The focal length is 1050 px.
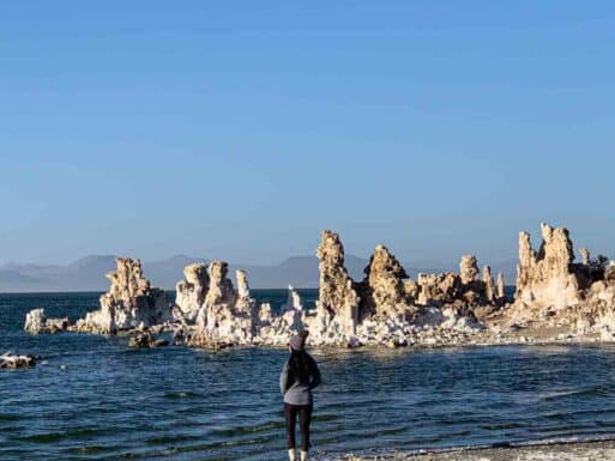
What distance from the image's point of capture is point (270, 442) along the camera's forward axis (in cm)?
3011

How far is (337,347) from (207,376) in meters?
18.1

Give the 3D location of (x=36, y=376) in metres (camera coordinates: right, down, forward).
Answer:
(-14.06, 7.59, 55.51)

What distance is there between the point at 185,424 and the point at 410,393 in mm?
10681

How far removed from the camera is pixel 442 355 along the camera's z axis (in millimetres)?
62084

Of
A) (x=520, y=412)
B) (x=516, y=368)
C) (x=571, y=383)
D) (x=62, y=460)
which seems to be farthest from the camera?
(x=516, y=368)

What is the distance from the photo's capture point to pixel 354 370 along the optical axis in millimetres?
53314

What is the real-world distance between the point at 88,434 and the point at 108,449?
3.51 metres

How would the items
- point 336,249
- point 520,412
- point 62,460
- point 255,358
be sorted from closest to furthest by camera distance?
point 62,460, point 520,412, point 255,358, point 336,249

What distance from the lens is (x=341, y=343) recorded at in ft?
233

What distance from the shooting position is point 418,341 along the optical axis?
230ft

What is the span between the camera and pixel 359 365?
2221 inches

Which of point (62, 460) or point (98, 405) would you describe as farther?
point (98, 405)

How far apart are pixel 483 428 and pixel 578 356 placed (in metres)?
27.2

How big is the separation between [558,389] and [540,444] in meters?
16.5

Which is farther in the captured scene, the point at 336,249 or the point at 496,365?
the point at 336,249

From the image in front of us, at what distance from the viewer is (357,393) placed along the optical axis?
42.3m

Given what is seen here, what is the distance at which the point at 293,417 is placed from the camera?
21861 mm

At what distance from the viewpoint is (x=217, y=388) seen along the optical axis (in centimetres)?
4660

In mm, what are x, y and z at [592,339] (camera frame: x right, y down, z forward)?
(18606, 7118, 68567)

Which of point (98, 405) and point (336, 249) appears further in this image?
point (336, 249)

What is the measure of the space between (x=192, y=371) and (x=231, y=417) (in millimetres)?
21327

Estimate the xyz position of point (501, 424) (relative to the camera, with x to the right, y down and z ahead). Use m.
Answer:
(6.08, 6.08, 33.09)
